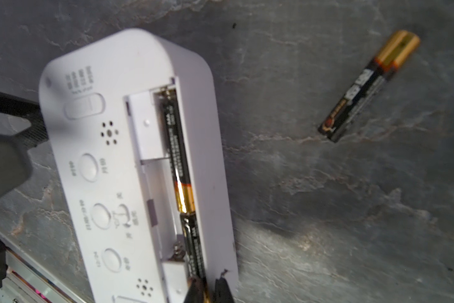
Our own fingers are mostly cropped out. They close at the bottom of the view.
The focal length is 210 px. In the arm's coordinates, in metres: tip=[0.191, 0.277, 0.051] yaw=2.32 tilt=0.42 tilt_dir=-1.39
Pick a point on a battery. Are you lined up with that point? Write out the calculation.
Battery: at (389, 59)
Where the gripper would land: (209, 290)
Offset right in the image ≈ 0.060 m
Offset up in the image ≈ 0.091 m
Image right, in the arm's axes = (cos(yaw), sin(yaw)) = (cos(2.32), sin(2.32)) = (-0.681, 0.732)
Image up, in the arm's axes = (-sin(yaw), cos(yaw)) = (-0.732, -0.681)
Move = offset right × image right + offset up × image up = 0.060 × (-0.681, 0.732) + 0.091 × (-0.732, -0.681) = (-0.107, -0.018) m
Goal = tip + move = (0.191, 0.277) + (-0.107, -0.018) = (0.084, 0.259) m
Length of the move = √((-0.107)² + (-0.018)²) = 0.109 m
Lined up (within 0.02 m)? 0.109 ≥ 0.02, so no
